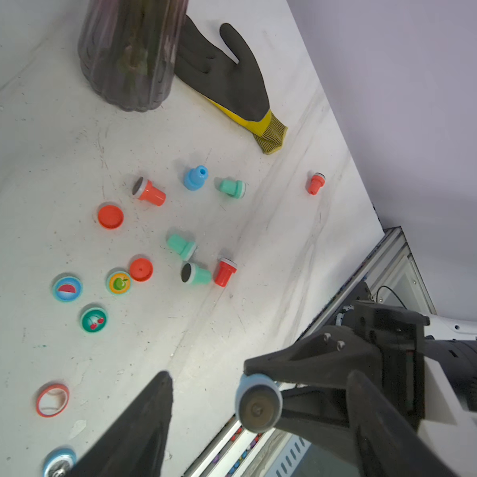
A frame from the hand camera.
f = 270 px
### In image coordinates, is the end effector's position left of the glove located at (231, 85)? (Y/N)
N.

### left or right: the blue cap located at (196, 177) position relative to gripper in the image?
Left.

### Would the fingertips end up beyond the glove if the gripper moved forward exactly 27 centimetres? (Y/N)
N.

### Tell me whether the glove needs to go down or up in the image to reach the blue cap located at (196, 177).
Down.

